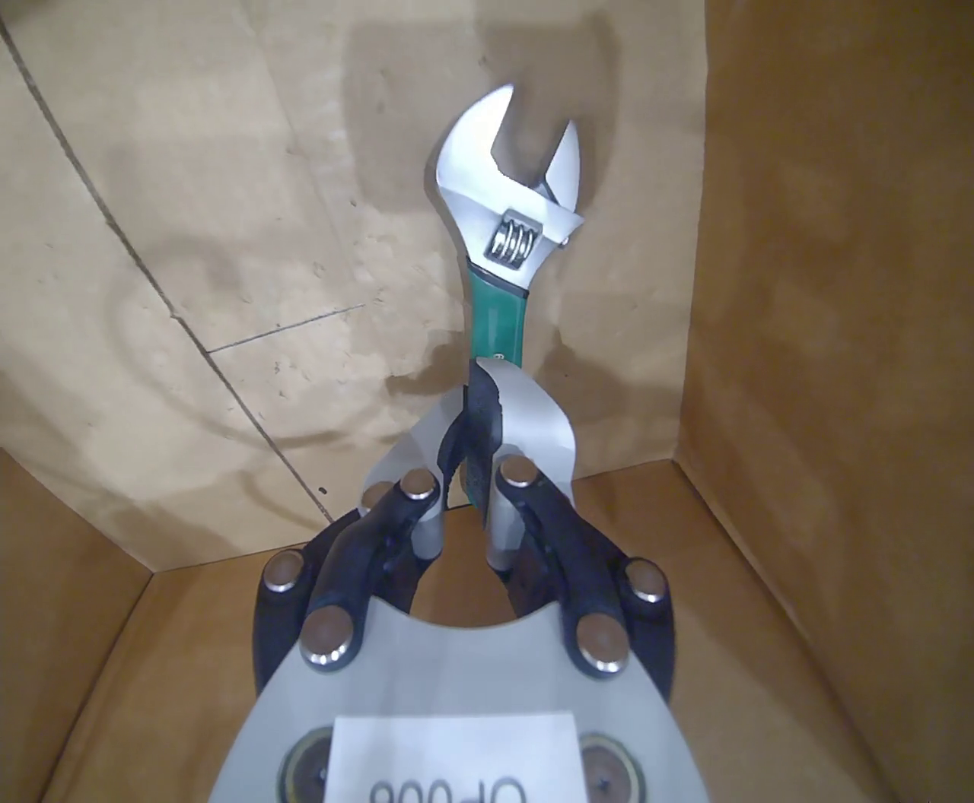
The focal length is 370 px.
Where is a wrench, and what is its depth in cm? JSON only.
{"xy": [505, 220], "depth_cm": 10.0}
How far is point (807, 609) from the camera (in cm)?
10.3
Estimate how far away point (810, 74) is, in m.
0.064
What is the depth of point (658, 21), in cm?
8.6
